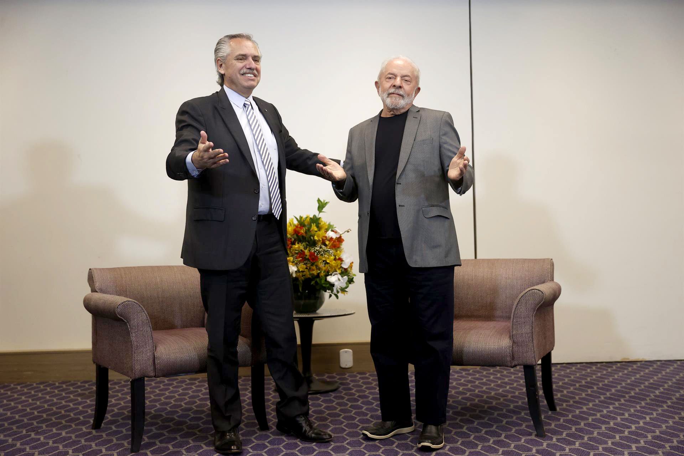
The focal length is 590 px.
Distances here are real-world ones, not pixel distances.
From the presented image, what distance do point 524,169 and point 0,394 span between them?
13.0 feet

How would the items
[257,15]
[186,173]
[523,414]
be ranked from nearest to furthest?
[186,173] < [523,414] < [257,15]

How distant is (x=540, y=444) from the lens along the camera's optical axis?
2.78 m

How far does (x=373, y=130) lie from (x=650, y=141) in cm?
268

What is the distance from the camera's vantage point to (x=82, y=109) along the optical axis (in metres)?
4.29

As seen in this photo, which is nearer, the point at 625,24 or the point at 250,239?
the point at 250,239

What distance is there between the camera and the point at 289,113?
14.5ft

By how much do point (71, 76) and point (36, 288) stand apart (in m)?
1.56

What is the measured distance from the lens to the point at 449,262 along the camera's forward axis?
8.91 ft

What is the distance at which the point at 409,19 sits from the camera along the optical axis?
14.6ft

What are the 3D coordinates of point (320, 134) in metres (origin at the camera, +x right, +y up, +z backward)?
(-0.16, 0.70, -4.43)

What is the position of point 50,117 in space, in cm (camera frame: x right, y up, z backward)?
(-210, 80, -427)

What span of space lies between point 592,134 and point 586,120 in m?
0.11

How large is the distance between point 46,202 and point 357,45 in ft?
8.37

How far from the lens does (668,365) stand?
4.32 metres

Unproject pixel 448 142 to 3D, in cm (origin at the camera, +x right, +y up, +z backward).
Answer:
(50, 40, -279)

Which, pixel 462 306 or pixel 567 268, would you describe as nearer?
pixel 462 306

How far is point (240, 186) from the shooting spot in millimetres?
2748

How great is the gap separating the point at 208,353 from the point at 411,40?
9.36 feet

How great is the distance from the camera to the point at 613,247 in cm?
448

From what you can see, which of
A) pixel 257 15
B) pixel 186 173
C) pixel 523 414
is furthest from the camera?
pixel 257 15

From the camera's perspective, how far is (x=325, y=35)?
4441 mm

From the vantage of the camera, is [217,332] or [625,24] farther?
[625,24]
